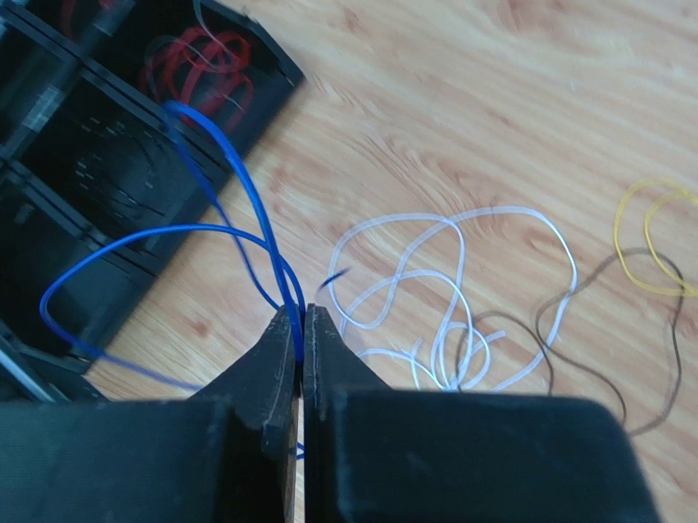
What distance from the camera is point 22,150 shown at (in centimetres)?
41.7

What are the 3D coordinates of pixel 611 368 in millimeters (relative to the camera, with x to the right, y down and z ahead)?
(217, 89, 412)

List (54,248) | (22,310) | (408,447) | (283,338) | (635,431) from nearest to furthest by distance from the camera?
1. (408,447)
2. (283,338)
3. (635,431)
4. (22,310)
5. (54,248)

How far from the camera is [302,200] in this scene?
462mm

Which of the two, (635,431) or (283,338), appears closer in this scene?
(283,338)

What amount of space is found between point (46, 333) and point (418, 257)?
367 mm

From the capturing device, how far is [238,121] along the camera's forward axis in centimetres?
44.1

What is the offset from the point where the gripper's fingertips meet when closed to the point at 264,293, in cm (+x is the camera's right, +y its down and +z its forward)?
(-6.6, 1.4, 30.1)

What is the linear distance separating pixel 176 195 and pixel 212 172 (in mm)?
70

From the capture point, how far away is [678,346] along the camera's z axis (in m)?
0.409

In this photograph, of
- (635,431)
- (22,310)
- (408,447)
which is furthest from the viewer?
(22,310)

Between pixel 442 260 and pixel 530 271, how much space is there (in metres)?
0.075

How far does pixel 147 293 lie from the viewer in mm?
465

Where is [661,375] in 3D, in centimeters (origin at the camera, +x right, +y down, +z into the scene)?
(25.2, 9.3, 40.7)

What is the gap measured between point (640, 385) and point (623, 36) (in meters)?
0.311

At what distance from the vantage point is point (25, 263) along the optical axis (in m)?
0.484

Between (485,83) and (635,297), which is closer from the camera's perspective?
(635,297)

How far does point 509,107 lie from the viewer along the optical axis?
0.454 m

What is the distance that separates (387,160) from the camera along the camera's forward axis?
45.9 cm

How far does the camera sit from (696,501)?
392mm

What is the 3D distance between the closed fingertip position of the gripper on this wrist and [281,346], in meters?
0.048

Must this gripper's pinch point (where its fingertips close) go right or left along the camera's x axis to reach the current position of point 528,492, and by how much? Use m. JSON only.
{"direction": "right", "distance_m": 0.028}

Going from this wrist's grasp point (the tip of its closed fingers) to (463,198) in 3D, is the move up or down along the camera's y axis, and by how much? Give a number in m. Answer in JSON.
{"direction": "up", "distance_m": 0.075}

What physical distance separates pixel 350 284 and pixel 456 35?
10.50 inches

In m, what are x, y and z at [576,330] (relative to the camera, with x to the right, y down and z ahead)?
(0.192, 0.058, 0.419)

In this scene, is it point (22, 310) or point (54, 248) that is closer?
point (22, 310)

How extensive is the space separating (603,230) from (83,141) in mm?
516
